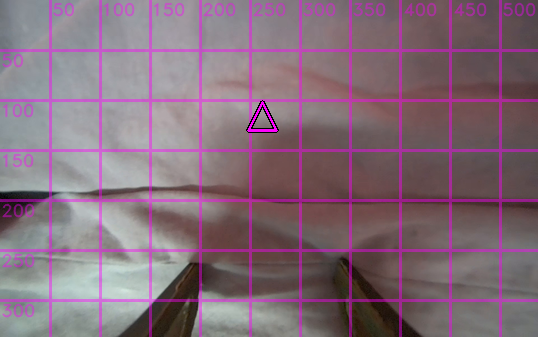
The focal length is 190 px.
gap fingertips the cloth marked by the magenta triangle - 7 cm
